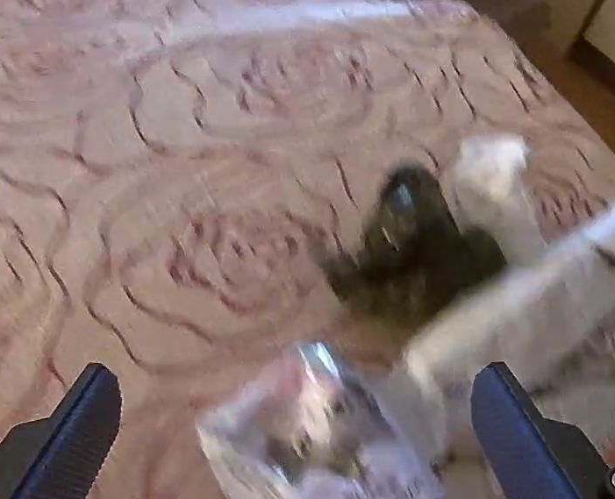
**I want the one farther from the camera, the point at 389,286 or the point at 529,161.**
the point at 529,161

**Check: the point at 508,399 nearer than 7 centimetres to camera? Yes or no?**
no

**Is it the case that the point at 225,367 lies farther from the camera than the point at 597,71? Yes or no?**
no

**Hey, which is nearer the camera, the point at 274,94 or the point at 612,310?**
the point at 612,310

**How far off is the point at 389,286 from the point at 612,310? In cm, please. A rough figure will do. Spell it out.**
nine centimetres

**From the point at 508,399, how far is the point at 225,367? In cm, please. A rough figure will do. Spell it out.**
eleven centimetres

